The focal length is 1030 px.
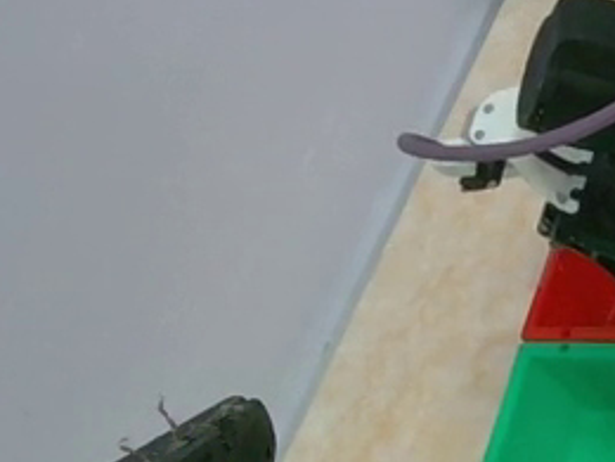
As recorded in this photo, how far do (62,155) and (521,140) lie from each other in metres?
0.384

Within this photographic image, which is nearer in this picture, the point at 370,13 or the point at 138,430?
the point at 138,430

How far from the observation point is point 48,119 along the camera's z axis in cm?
75.8

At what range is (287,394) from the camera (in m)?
0.880

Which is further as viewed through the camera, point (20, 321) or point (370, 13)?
point (370, 13)

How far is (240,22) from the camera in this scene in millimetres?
854

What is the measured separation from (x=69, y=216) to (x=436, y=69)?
395mm

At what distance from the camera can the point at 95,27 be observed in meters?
0.779

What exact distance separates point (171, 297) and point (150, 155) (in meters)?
0.107

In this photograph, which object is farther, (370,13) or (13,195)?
(370,13)

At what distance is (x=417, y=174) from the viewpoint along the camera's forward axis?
3.105ft

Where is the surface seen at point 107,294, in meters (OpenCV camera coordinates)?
(-0.136, 0.047, 0.785)

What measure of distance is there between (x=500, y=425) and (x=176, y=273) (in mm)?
307

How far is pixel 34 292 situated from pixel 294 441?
0.233 metres

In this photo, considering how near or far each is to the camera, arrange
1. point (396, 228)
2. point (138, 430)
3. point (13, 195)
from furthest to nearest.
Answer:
point (396, 228) → point (138, 430) → point (13, 195)

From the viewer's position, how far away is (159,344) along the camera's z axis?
2.669 ft

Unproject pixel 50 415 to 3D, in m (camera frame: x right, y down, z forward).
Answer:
(-0.170, 0.128, 0.758)

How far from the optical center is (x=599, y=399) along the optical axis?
64.8 cm

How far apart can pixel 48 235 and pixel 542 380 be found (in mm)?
352

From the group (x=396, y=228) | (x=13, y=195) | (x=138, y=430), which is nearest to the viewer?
(x=13, y=195)

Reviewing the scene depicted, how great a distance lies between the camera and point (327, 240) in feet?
3.010

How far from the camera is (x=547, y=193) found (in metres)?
0.559

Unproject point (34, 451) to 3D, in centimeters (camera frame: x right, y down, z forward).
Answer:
(-17.9, 15.1, 75.2)
